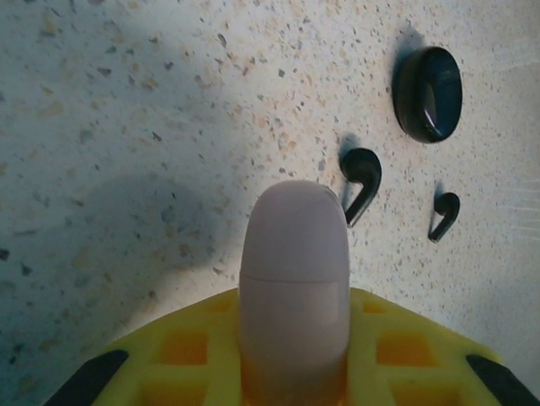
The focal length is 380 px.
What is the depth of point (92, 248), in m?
0.09
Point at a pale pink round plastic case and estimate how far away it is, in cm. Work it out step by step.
Pixel: (295, 271)
Opposite edges: (294, 181), (294, 387)
Apparent size = 387 - 181 = 206 px
True size ≈ 3.6 cm
Depth = focal length × true size / apparent size = 380 × 3.6 / 206 = 6.6 cm
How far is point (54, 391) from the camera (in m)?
0.08
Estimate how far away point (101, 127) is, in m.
0.09
